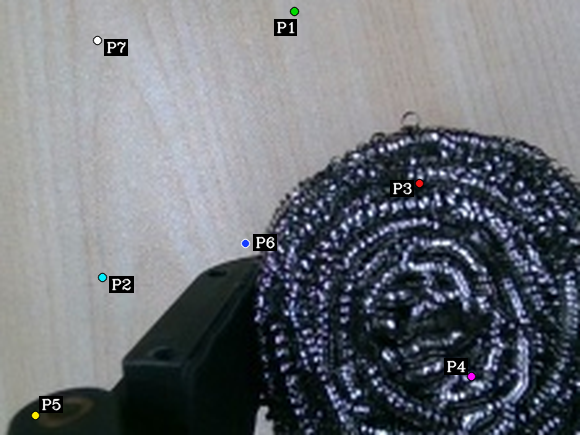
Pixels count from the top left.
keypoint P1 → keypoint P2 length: 2.8 inches
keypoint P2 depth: 5.0 inches
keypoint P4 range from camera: 2.4 inches
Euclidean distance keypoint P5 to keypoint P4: 2.0 inches
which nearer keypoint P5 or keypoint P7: Keypoint P5
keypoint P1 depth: 5.0 inches
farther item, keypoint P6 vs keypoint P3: Keypoint P6
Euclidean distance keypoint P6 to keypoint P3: 2.3 inches
